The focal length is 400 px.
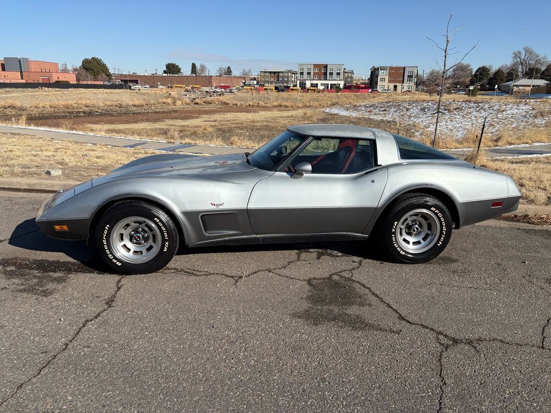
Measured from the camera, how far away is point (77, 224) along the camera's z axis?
146 inches

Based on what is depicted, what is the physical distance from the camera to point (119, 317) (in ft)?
10.2

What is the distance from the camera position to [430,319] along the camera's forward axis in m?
3.13

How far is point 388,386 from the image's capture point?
2406 mm

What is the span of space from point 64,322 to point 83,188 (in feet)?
4.82

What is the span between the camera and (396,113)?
30.6m

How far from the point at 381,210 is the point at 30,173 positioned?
6.72 metres

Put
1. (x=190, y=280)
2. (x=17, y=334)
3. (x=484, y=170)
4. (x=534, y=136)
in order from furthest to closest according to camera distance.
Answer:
(x=534, y=136) > (x=484, y=170) > (x=190, y=280) > (x=17, y=334)

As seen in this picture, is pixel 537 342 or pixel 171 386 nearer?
pixel 171 386

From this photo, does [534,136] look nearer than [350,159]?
No

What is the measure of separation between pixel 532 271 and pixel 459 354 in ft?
6.30

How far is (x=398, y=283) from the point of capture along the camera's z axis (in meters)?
3.75

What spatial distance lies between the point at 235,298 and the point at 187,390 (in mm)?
1111

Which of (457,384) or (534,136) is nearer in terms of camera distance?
(457,384)

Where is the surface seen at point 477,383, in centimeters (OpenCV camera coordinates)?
(121, 107, 243)

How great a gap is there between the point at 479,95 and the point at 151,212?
66.8 m

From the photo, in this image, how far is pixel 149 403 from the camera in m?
2.24

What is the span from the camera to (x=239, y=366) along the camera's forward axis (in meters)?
2.56

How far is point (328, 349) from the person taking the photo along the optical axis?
2.75 meters

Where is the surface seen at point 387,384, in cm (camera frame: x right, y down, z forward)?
(67, 106, 242)

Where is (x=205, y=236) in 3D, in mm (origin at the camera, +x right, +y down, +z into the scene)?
(-657, 278, 3787)

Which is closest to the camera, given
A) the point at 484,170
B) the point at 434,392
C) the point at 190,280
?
the point at 434,392

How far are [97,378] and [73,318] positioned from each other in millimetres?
806
